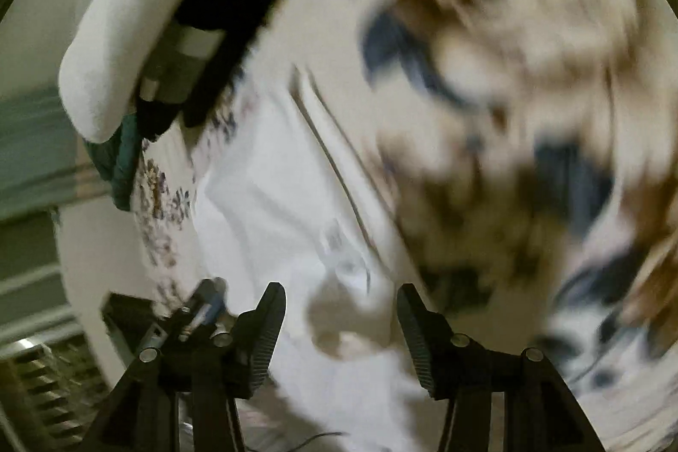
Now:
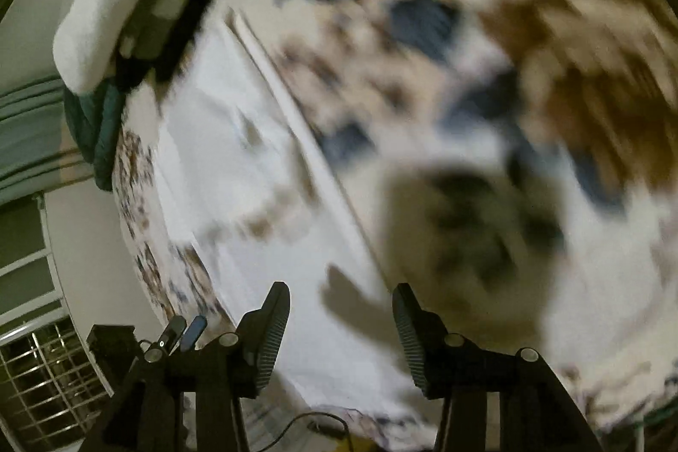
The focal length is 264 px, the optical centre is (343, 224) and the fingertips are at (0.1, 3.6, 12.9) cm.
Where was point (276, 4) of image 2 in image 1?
[367, 81]
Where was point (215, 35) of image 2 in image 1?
[271, 102]
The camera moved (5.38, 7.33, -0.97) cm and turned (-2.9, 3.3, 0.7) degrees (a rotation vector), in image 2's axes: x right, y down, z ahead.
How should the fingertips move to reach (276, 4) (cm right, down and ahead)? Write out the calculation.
Same point in image 1: (367, 81)
Lens distortion: too large to triangulate
Estimated depth ≈ 13.7 cm
Right of the camera ≈ -4.9 cm
Down from the camera ≈ -16.0 cm
Offset = (right, down, depth) − fingertips = (-4.9, -16.0, 13.7) − (0.1, 3.6, 12.9) = (-5.0, -19.6, 0.8) cm
Would closing now pinch that exact spot? no
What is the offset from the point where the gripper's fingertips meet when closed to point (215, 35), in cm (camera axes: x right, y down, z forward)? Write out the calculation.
Same point in image 1: (271, 102)
Lens distortion: too large to triangulate
Estimated depth ≈ 19.1 cm
Right of the camera ≈ -12.9 cm
Down from the camera ≈ -19.1 cm
Offset = (right, down, depth) − fingertips = (-12.9, -19.1, 19.1) − (0.1, 3.6, 12.9) = (-13.0, -22.7, 6.2) cm
Would closing now pinch that exact spot? no
